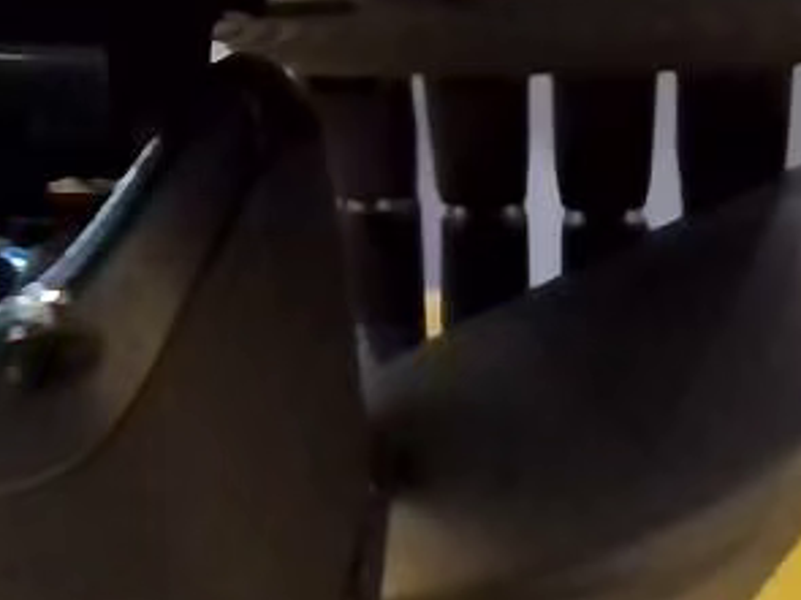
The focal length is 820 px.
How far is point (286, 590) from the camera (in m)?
0.067
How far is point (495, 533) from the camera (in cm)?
8.8
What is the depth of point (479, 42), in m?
0.079
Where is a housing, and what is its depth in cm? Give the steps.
Location: (729, 359)
Endpoints: (637, 247), (785, 555)
Apparent size = sqrt((785 - 637)^2 + (555 - 247)^2) = 342 px
Actual size: about 3.6 cm
Depth = focal length * actual size / apparent size = 820 * 3.6 / 342 = 8.6 cm
